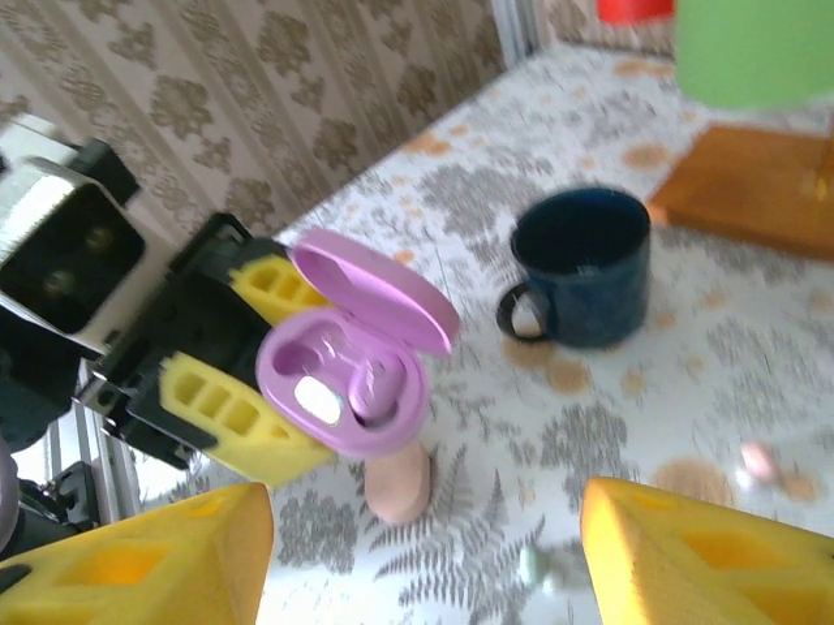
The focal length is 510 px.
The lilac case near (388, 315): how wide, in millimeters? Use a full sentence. The real-world width of the lilac case near (388, 315) is close to 53 millimeters.
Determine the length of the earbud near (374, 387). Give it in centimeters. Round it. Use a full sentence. The longest side of the earbud near (374, 387) is approximately 2 centimeters.
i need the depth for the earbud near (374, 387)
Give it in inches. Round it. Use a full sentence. In camera coordinates, the earbud near (374, 387) has a depth of 6 inches.
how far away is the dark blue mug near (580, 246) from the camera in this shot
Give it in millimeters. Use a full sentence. The range from the camera to the dark blue mug near (580, 246) is 387 millimeters.
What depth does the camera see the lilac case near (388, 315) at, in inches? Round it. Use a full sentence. The camera sees the lilac case near (388, 315) at a depth of 6 inches.
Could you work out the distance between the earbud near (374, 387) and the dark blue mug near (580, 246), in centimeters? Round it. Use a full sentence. Taking depth into account, the earbud near (374, 387) and the dark blue mug near (580, 246) are 28 centimeters apart.
